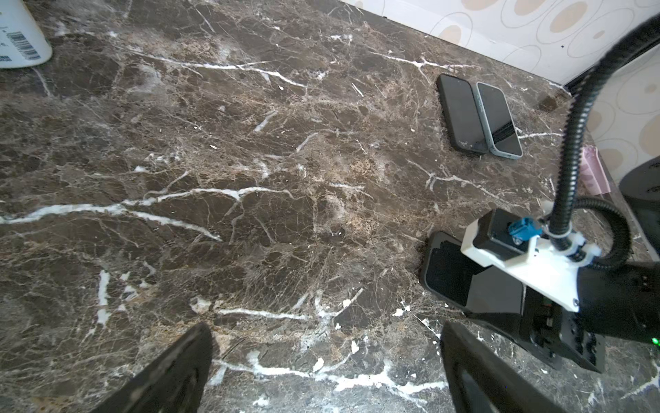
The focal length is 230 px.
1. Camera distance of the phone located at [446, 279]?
28.5 centimetres
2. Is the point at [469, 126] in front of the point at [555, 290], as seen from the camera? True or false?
false
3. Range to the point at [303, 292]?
23.3 centimetres
